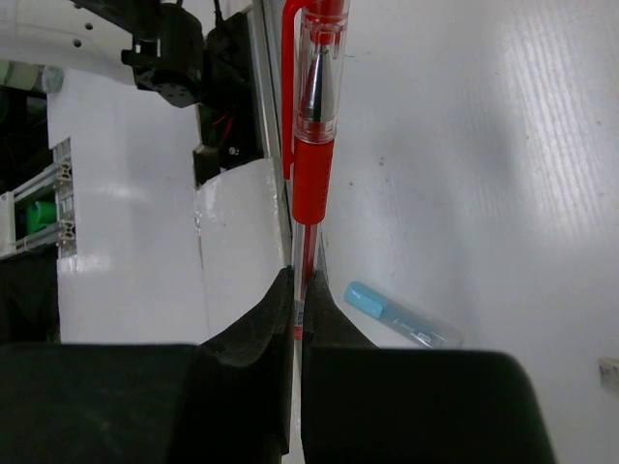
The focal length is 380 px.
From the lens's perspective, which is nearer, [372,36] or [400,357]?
[400,357]

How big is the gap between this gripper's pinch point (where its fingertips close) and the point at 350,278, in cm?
25.7

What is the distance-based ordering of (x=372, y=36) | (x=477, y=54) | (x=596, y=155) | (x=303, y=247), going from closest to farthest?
(x=303, y=247), (x=596, y=155), (x=477, y=54), (x=372, y=36)

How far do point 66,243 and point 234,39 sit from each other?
1.762 ft

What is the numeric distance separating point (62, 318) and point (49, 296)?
0.434 feet

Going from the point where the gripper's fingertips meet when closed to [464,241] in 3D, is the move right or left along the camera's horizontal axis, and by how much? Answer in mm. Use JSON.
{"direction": "right", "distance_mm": 137}

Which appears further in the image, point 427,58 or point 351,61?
point 351,61

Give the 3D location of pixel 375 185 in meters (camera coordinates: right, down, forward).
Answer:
(0.059, -0.045, 0.388)

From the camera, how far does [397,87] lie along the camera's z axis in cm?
37.9

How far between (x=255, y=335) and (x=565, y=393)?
1.028 feet

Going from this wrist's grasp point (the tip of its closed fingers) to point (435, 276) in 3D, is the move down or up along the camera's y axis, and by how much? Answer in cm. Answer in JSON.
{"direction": "down", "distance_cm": 2.5}

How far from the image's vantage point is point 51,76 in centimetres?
77.8

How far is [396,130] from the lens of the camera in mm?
379

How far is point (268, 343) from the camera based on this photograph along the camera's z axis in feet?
0.26

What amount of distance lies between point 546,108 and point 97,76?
2.468ft

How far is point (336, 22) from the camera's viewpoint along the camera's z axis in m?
0.07

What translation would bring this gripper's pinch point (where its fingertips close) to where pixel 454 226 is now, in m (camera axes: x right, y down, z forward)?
(0.129, -0.021, 0.195)

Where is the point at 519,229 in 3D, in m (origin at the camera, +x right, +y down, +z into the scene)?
(0.168, 0.000, 0.315)

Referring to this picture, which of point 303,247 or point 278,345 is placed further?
point 303,247

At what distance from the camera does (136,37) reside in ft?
1.19

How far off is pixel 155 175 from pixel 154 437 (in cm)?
62.8

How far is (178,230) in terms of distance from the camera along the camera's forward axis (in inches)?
22.11

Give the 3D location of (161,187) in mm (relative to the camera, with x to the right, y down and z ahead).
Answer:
(-245, -66, 589)

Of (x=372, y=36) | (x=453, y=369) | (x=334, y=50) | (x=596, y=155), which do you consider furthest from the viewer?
(x=372, y=36)

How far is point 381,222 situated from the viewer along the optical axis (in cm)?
38.4

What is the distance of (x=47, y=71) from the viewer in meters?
0.77

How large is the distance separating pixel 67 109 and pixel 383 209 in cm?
73.5
